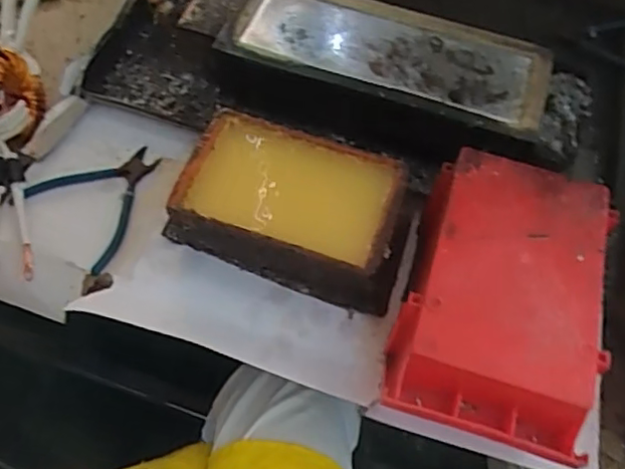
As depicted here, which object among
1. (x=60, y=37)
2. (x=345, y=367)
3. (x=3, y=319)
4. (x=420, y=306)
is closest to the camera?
(x=420, y=306)

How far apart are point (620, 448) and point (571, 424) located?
140 mm

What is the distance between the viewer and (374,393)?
1.766ft

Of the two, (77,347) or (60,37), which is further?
(77,347)

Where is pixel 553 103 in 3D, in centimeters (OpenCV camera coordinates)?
(25.4, -13.8, 64.7)

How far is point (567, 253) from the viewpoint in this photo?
0.508m

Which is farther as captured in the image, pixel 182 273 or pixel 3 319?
pixel 3 319

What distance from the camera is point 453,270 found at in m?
0.490

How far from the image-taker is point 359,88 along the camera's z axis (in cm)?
63.9

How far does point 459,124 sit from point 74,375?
939 millimetres

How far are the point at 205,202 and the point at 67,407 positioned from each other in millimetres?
731

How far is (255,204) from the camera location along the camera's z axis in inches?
26.07

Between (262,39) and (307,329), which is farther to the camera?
(262,39)

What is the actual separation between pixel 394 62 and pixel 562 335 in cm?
34.5

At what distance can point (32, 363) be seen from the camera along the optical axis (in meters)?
1.206

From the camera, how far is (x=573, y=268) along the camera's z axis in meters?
0.501

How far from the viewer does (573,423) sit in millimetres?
455

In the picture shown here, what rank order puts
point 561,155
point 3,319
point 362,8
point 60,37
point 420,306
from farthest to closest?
1. point 3,319
2. point 60,37
3. point 362,8
4. point 561,155
5. point 420,306

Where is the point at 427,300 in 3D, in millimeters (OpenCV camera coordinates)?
(88, 51, 473)

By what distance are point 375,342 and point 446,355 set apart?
0.138 metres

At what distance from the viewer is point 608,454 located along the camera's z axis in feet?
1.811

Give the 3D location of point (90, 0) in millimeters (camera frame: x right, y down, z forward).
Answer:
(-292, -309, 820)

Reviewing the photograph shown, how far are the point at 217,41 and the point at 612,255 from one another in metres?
0.481
